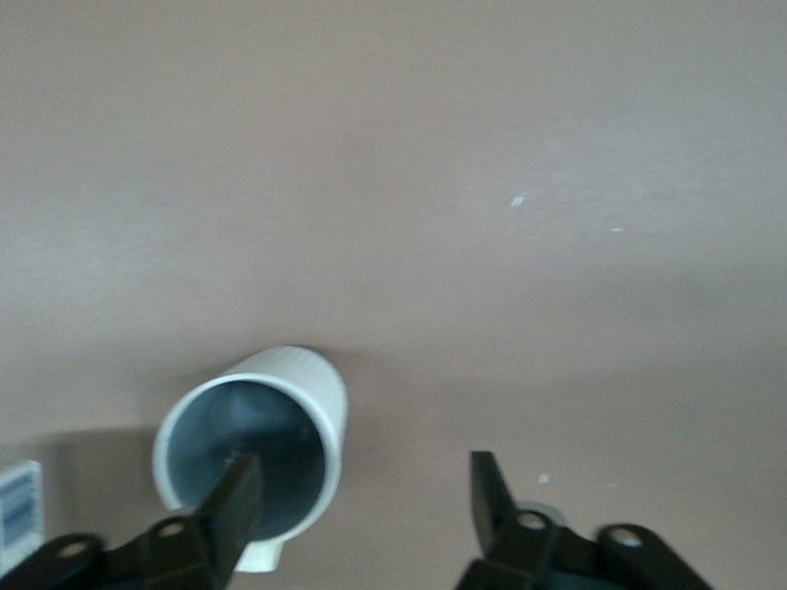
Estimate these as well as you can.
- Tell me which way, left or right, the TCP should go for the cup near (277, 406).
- The cup near (277, 406)? left.
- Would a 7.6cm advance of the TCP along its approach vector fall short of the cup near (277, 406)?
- yes
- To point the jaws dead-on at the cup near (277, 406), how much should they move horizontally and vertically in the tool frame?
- The gripper should go 6.2cm left and 2.3cm down.
